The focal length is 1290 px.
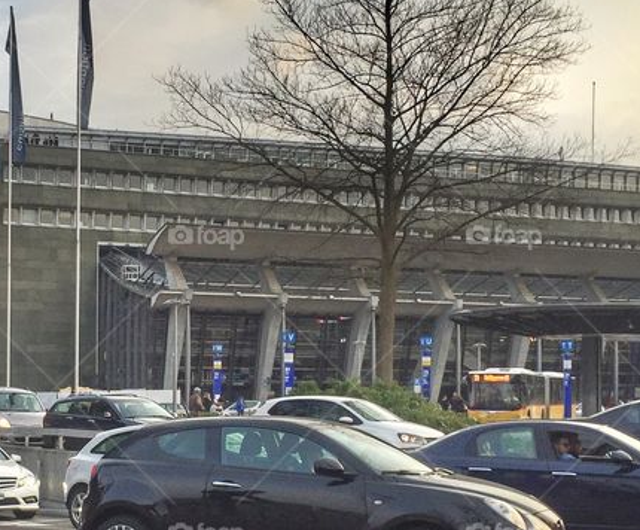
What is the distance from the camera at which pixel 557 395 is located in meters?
48.5

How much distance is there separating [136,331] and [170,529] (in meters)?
51.9

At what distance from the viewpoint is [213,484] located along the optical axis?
35.6 ft

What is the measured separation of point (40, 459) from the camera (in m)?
22.5

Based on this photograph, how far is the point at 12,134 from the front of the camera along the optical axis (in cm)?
4666

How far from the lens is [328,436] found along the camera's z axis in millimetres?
10855

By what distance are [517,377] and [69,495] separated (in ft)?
103

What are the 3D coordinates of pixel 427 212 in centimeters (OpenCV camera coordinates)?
(281, -137, 3492)

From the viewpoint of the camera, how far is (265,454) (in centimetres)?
1092

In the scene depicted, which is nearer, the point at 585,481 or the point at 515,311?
the point at 585,481

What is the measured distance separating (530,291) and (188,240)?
17.1 metres

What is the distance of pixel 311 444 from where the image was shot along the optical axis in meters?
10.8

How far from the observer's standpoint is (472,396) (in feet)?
156

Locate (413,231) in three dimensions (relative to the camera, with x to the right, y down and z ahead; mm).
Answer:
(2483, -881, 35657)

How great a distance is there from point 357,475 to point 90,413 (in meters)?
18.2

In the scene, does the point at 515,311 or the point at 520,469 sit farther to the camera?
the point at 515,311

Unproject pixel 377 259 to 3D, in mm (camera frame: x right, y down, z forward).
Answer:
(1326, -108, 30816)

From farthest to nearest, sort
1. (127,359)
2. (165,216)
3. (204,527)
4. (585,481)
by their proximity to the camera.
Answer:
(165,216)
(127,359)
(585,481)
(204,527)

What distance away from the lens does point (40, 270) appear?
7415 cm

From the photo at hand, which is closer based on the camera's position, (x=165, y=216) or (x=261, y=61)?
(x=261, y=61)

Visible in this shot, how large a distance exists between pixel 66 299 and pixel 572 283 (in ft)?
94.6

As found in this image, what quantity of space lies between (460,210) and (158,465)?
22817 mm

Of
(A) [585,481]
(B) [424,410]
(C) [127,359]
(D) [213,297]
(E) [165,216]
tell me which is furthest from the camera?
(E) [165,216]
